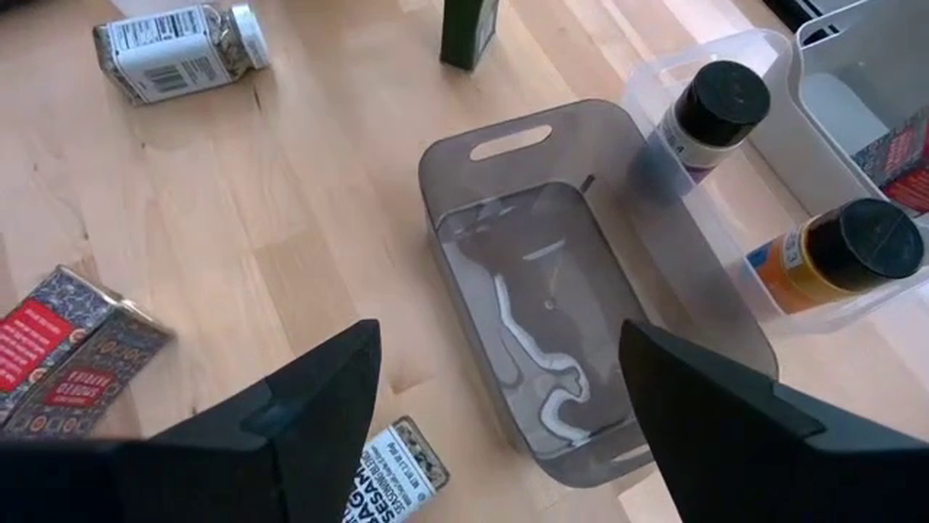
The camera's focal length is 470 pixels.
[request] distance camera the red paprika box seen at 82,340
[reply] The red paprika box seen at 82,340 lies at roughly 9.1 in from the camera.
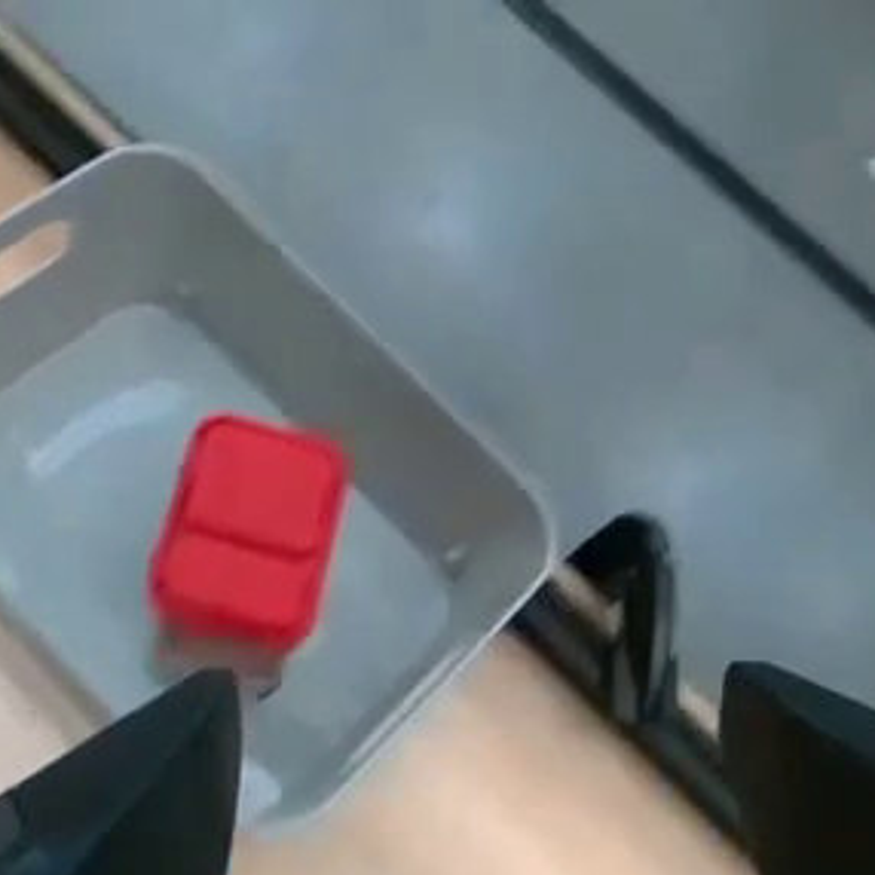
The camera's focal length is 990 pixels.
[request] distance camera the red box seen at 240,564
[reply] The red box seen at 240,564 lies at roughly 10.8 in from the camera.
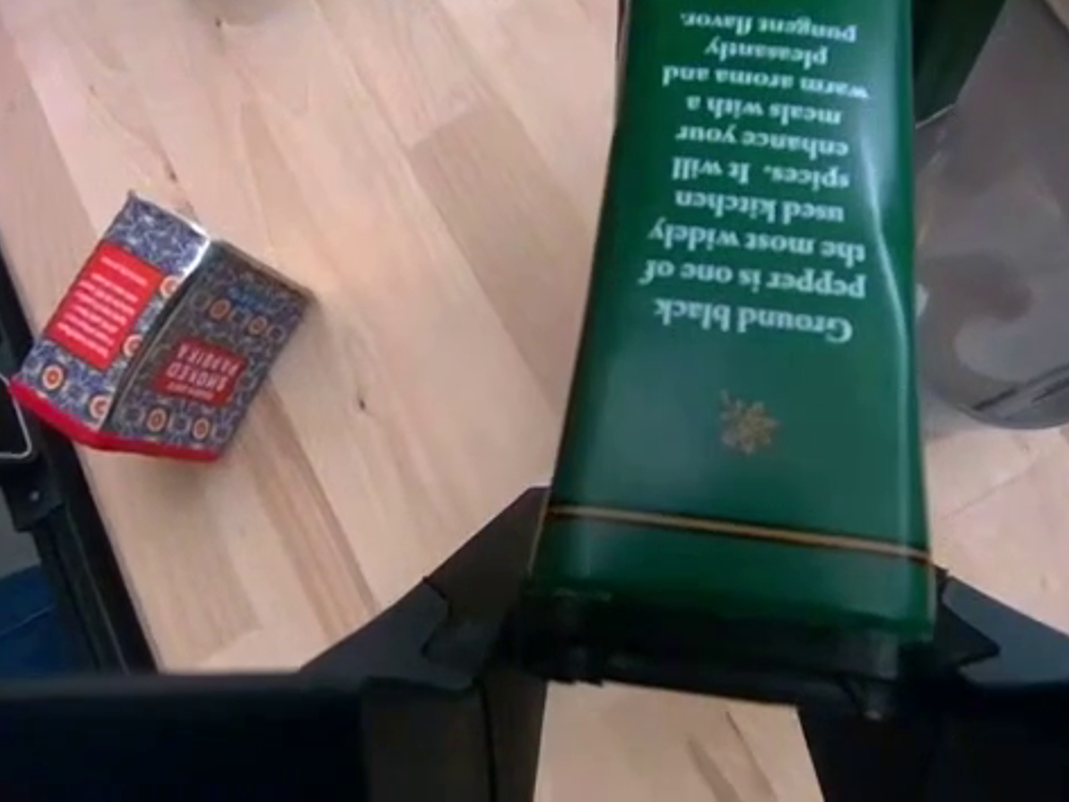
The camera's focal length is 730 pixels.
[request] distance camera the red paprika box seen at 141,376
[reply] The red paprika box seen at 141,376 lies at roughly 9.5 in from the camera.
